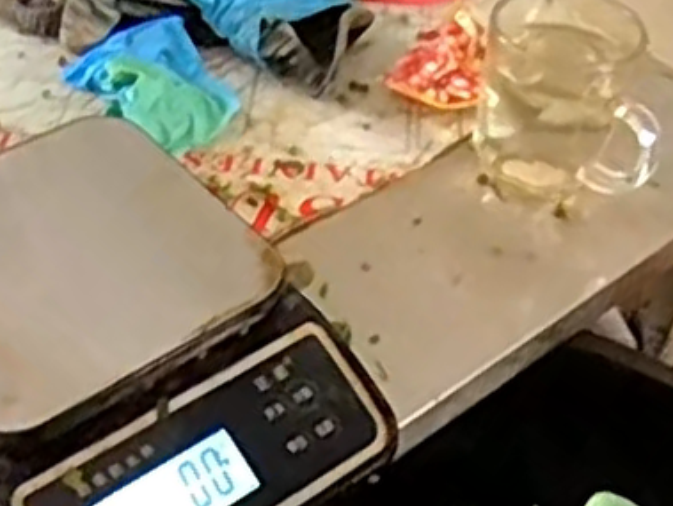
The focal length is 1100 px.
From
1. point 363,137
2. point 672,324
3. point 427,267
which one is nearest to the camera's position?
point 427,267

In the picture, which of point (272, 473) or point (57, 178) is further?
point (57, 178)

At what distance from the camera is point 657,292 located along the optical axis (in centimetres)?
69.8

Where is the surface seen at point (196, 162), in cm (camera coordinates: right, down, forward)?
(-7.4, -4.8, 57.5)

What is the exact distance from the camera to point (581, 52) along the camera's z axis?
0.577 metres

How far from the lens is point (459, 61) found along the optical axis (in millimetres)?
607

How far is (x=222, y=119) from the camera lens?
0.590 meters

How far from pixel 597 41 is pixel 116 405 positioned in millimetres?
319

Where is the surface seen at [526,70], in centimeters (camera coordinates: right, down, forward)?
(9.3, -9.0, 54.7)

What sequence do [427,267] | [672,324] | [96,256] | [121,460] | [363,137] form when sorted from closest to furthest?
[121,460]
[96,256]
[427,267]
[363,137]
[672,324]

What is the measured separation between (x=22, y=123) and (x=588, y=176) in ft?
0.989

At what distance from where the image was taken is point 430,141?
604 millimetres

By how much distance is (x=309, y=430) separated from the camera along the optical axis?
438 mm

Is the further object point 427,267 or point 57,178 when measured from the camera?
point 427,267

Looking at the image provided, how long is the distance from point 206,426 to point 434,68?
27.1 cm

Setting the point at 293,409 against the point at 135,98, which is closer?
the point at 293,409

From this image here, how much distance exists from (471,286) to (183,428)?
17.5 cm

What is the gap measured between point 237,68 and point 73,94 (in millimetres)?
95

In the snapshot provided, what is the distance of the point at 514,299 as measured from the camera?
53.0cm

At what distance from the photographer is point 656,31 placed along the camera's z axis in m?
1.489

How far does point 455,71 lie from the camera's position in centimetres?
61.0

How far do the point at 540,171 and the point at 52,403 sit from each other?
0.291 m

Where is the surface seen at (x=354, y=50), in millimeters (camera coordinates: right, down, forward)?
(11, -124, 673)
